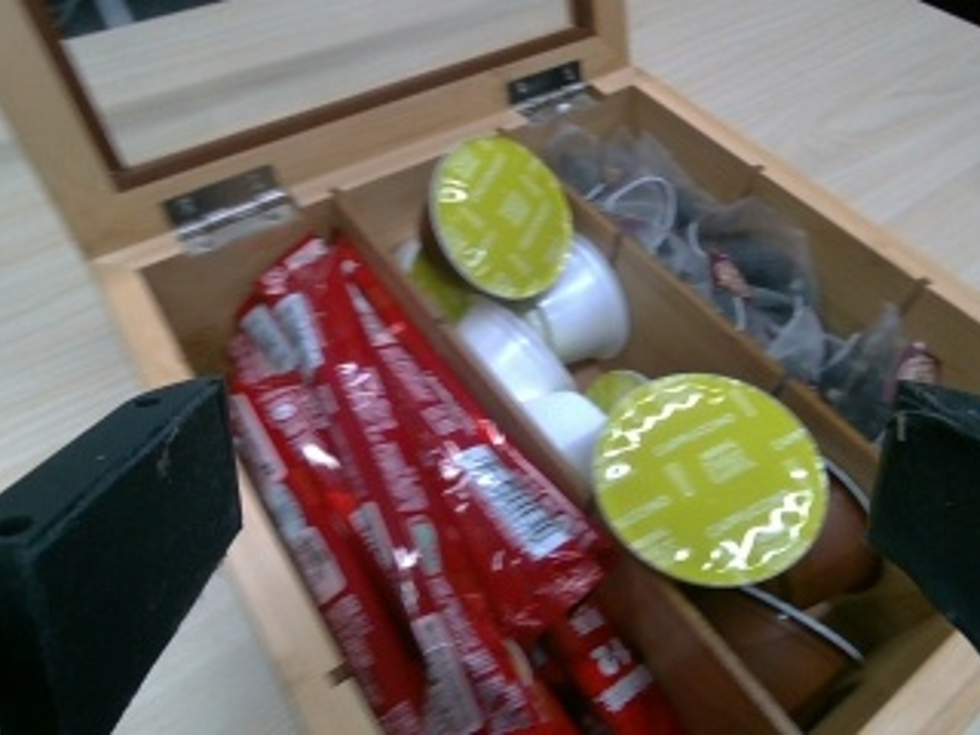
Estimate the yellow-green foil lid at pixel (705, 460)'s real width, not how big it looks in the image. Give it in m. About 0.053 m, judging by the image.
